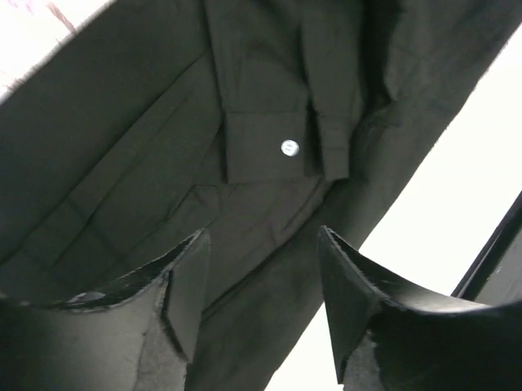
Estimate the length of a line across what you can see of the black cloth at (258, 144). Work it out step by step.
Real span ≈ 26.6 cm
Edge pixels: (88, 25), (374, 226)
Span in the image = sqrt((374 - 88)^2 + (226 - 25)^2) = 350 px
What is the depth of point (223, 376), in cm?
25.1
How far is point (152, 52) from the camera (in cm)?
21.4
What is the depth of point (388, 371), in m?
0.067
